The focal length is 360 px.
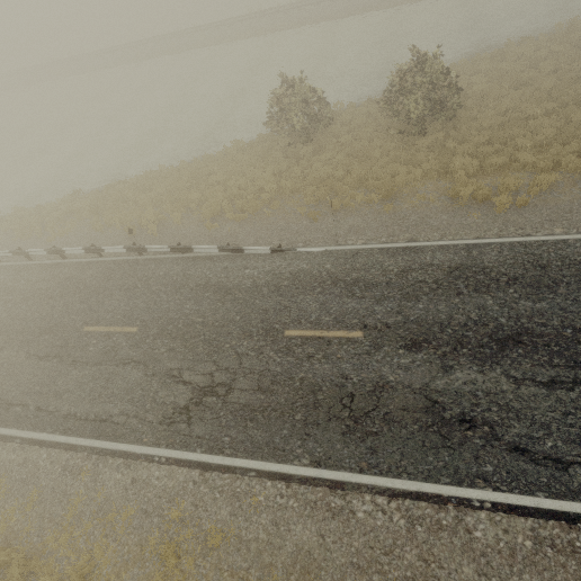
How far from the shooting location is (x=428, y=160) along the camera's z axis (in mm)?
15077

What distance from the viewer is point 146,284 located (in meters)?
13.5

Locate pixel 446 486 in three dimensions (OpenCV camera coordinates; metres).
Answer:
(3.19, 4.03, 7.34)

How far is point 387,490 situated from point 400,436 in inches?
45.5

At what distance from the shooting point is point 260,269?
12629 millimetres

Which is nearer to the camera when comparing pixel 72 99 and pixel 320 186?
pixel 320 186

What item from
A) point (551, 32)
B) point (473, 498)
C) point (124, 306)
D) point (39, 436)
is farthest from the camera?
point (551, 32)

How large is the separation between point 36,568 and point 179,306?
24.4 ft

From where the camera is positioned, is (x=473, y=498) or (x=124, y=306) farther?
(x=124, y=306)

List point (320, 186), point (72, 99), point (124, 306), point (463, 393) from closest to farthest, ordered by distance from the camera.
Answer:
point (463, 393) < point (124, 306) < point (320, 186) < point (72, 99)

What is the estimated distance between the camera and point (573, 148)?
13154mm

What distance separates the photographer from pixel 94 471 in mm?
9377

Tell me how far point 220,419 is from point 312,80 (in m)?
23.1

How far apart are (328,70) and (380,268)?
19509 mm

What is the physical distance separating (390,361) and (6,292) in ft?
52.1

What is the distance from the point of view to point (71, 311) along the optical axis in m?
13.4

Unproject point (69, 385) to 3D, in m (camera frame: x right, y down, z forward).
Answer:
(-6.93, 2.99, 11.12)

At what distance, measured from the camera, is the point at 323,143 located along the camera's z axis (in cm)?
1746

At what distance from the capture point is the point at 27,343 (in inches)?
501

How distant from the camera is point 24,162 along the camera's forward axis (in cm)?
2716

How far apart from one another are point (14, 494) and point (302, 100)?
1745cm

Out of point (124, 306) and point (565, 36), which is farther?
point (565, 36)
